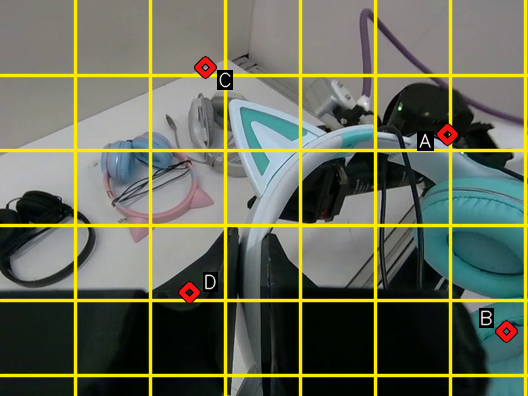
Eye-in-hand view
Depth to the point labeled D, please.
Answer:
About 3.1 inches
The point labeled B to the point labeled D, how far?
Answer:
About 7.1 inches
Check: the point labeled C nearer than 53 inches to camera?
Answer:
Yes
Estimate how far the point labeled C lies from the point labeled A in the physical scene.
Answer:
About 31.9 inches
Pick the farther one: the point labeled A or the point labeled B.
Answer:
The point labeled A
